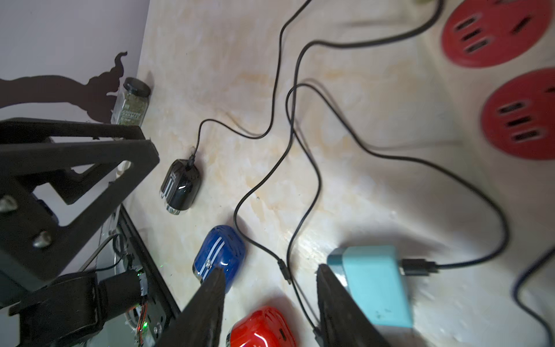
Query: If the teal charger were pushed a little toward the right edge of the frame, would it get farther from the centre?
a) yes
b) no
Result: a) yes
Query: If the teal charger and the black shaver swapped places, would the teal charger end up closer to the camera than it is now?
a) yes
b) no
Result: b) no
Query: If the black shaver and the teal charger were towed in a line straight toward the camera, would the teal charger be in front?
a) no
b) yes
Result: b) yes
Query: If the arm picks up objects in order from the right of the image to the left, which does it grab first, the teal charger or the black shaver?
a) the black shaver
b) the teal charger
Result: b) the teal charger
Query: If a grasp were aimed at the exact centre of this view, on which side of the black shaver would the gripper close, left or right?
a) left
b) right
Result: b) right
